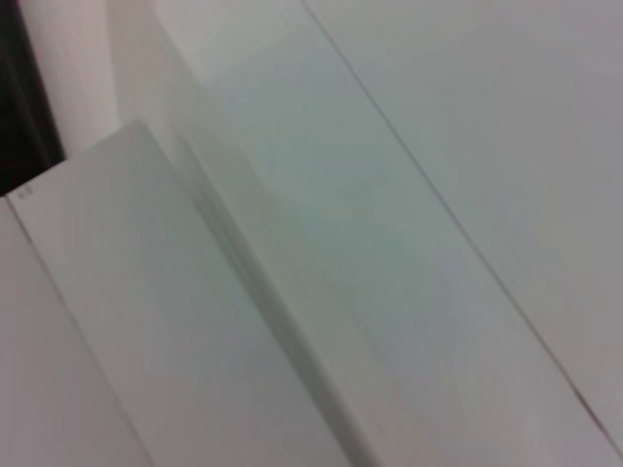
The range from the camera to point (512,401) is 63.9 centimeters.
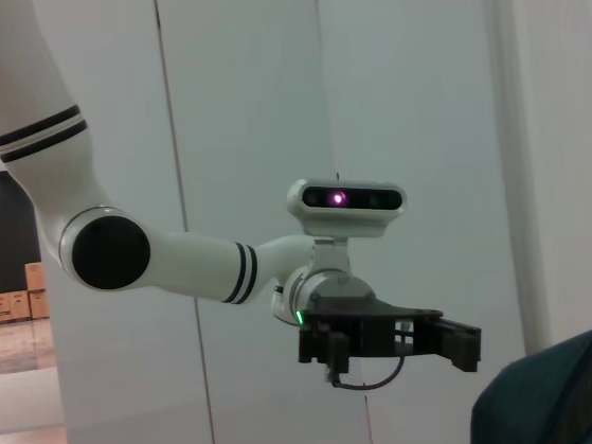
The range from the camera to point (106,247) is 55.0 centimeters.
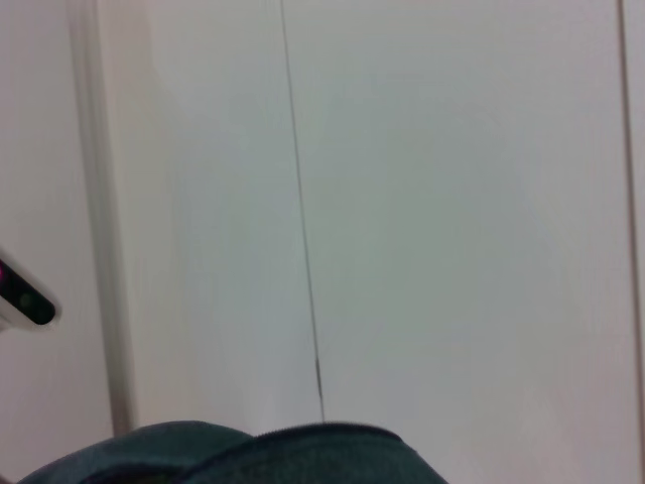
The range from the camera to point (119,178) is 113.7 centimeters.
